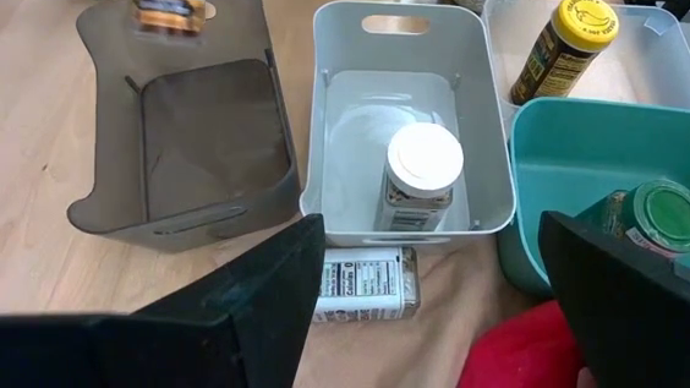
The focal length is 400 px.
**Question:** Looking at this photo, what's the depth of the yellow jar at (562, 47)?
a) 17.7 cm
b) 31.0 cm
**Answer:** b) 31.0 cm

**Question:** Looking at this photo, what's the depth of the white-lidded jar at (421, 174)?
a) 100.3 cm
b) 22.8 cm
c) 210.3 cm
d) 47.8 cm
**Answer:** b) 22.8 cm

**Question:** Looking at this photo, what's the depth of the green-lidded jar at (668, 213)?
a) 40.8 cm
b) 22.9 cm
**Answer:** b) 22.9 cm

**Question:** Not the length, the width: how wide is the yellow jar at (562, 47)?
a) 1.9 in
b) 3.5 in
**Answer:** a) 1.9 in

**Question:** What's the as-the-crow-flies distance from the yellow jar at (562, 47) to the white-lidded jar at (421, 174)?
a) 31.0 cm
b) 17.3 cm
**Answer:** b) 17.3 cm

